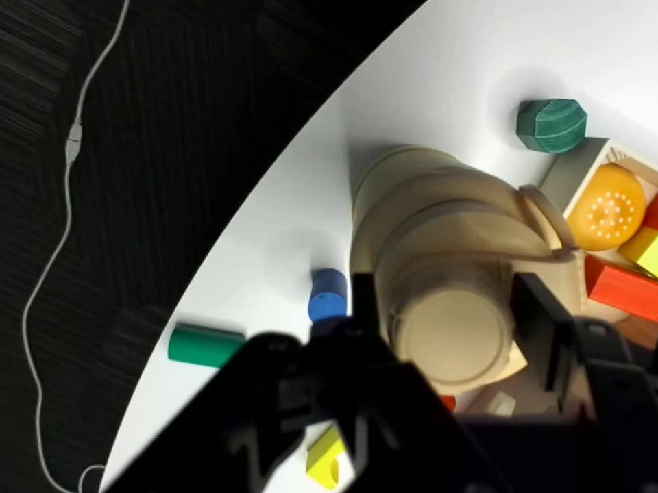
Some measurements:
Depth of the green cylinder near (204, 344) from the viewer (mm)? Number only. 422
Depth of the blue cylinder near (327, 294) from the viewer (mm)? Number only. 374
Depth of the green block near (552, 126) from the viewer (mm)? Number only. 362
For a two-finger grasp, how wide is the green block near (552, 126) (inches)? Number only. 2.0
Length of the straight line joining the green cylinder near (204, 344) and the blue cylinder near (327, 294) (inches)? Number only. 4.9
